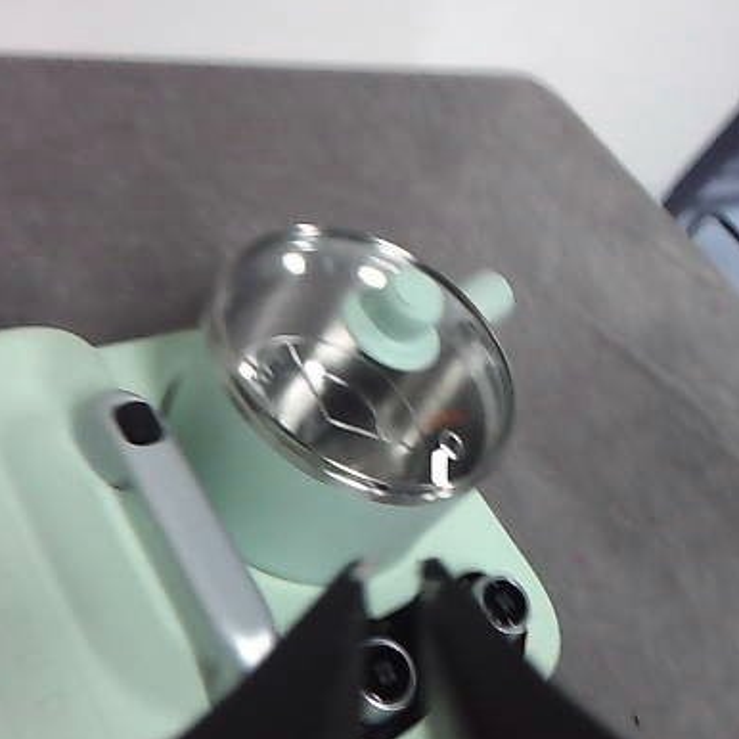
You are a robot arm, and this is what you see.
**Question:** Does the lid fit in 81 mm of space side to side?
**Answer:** Nope

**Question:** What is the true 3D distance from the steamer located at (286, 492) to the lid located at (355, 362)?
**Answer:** 68 mm

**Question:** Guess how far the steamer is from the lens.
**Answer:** 371 mm

